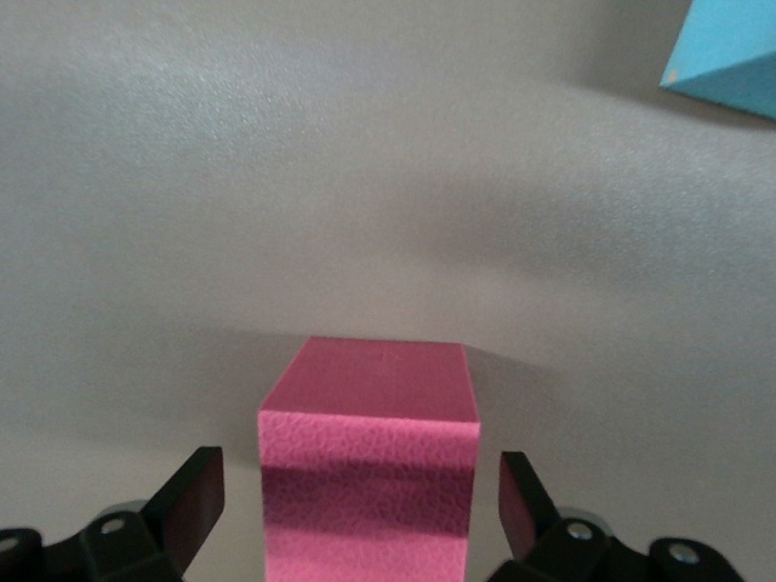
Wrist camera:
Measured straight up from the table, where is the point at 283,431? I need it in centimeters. 6 cm
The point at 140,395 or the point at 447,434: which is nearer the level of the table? the point at 140,395
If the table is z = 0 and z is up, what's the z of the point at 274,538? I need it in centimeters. 6 cm
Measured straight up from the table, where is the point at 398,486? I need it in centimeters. 6 cm
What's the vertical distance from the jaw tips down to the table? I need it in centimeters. 3 cm
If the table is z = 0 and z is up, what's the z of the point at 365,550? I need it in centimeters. 6 cm
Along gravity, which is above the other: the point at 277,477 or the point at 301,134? the point at 277,477
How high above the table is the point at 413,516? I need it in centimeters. 6 cm
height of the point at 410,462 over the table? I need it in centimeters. 6 cm
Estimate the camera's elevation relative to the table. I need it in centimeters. 17 cm
